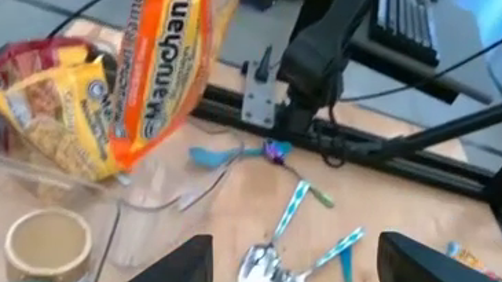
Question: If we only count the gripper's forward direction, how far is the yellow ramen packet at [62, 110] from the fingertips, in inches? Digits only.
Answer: 13.6

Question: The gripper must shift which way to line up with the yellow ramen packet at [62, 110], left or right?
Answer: left

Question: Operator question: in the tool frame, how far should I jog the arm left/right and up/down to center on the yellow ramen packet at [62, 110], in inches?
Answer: left 8.0; down 1.7

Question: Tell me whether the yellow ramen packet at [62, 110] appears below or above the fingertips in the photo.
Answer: above

